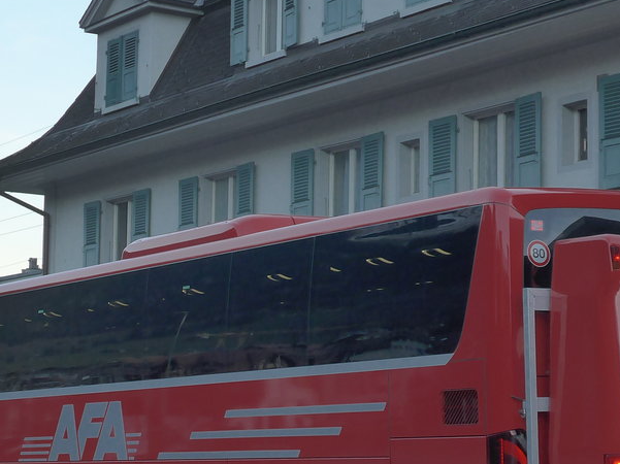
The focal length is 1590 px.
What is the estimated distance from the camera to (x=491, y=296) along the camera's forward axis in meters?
11.3

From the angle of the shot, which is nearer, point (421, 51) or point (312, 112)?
point (421, 51)

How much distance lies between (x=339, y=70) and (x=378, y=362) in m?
11.5

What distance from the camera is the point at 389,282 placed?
40.5 ft

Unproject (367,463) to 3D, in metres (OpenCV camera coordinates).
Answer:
(0.45, 1.82, 12.42)

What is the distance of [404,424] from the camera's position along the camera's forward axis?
39.6 feet

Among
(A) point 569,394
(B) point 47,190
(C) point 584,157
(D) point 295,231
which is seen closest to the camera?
(A) point 569,394

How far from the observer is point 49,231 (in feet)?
110

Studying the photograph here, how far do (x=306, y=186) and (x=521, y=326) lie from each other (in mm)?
14671

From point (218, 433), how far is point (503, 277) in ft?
12.9

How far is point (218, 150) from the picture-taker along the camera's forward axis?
2851cm

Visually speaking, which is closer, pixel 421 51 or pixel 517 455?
pixel 517 455

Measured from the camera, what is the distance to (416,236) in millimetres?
12179

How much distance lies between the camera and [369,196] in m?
24.5

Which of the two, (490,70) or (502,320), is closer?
(502,320)

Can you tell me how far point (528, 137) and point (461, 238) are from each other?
33.5ft

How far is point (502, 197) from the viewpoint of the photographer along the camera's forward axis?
11.6m

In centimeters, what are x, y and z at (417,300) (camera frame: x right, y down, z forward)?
(81, 52, 1199)

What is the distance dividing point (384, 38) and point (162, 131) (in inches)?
212

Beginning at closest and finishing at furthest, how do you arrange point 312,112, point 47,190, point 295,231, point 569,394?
point 569,394 < point 295,231 < point 312,112 < point 47,190

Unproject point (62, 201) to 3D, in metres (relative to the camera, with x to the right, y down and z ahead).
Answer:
(-5.16, -0.63, 33.42)

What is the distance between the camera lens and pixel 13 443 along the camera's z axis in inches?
691

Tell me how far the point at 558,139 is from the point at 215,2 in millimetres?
12024
